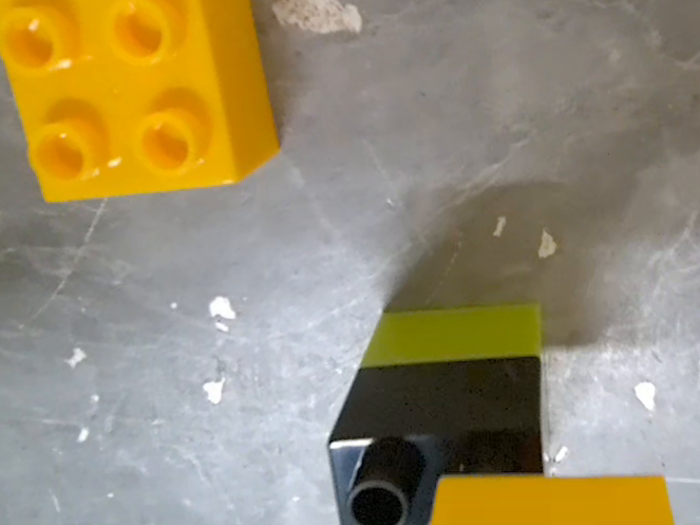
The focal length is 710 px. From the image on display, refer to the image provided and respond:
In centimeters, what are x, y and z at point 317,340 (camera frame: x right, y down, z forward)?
(-0.4, 1.4, 15.3)

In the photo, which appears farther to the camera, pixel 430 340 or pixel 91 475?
pixel 91 475

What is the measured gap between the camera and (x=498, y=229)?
0.443ft

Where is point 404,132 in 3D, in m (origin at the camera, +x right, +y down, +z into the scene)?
(0.011, -0.023, 0.133)

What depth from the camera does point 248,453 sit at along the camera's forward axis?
16.6cm

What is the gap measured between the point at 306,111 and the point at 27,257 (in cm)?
6.2

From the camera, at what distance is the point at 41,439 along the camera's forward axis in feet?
0.576

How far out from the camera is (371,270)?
14.4 centimetres

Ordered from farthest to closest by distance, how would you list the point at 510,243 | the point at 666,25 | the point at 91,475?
the point at 91,475
the point at 510,243
the point at 666,25

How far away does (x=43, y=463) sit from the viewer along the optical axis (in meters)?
0.178

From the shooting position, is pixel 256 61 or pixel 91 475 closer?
pixel 256 61

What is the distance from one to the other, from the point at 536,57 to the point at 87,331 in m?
0.103

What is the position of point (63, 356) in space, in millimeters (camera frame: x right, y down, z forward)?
(-54, 16, 167)

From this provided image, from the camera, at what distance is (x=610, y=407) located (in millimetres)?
143

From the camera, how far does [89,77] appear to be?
0.122m

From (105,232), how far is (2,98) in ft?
0.093

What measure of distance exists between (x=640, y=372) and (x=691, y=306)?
17mm

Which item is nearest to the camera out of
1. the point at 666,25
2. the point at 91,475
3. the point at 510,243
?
the point at 666,25

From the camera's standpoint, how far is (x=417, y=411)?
0.117 metres

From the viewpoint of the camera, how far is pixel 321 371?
0.155 metres

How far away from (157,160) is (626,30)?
0.080 metres

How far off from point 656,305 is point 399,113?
61 mm
